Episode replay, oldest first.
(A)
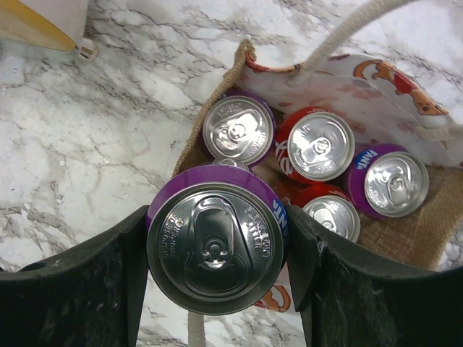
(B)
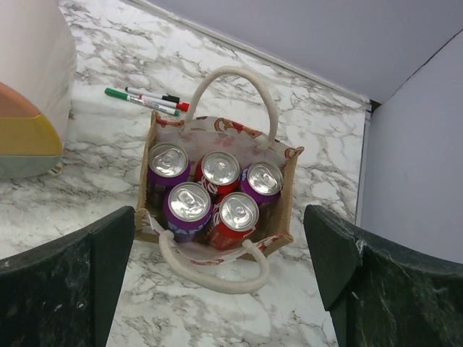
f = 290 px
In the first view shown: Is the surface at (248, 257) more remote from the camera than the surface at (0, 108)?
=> No
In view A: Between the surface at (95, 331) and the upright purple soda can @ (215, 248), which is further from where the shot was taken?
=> upright purple soda can @ (215, 248)
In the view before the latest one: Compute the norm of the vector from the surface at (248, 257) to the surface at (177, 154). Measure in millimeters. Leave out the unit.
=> 237
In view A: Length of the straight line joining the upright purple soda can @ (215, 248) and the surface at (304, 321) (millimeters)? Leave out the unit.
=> 43
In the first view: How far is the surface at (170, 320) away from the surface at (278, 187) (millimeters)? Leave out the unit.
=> 218
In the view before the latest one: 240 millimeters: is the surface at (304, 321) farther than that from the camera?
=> No
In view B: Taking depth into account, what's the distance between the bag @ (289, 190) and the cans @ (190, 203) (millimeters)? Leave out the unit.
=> 130
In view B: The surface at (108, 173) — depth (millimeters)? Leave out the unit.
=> 473
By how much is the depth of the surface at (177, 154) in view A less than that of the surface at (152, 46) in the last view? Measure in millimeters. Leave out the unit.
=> 277
